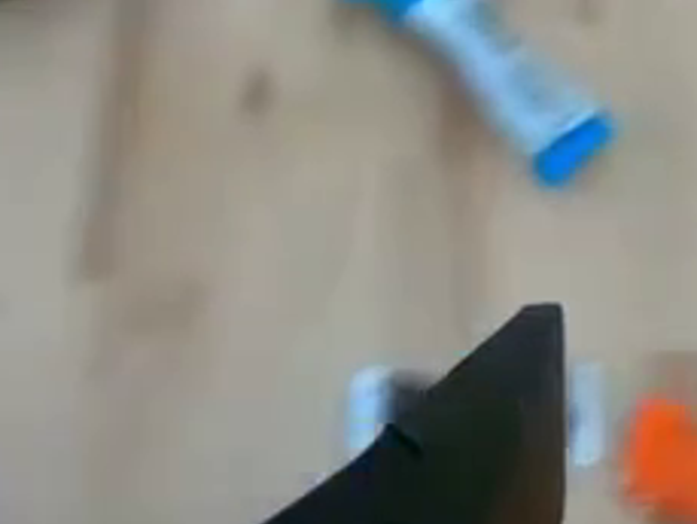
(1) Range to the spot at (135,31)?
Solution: 34.2 cm
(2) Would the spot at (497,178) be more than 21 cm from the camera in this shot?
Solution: yes
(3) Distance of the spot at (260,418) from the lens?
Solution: 30.7 cm
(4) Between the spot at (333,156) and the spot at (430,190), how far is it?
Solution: 3.4 cm
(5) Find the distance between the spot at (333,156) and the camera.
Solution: 33.6 cm
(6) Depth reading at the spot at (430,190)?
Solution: 33.6 cm
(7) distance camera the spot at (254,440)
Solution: 30.5 cm
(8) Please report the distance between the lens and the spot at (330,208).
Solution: 33.0 cm
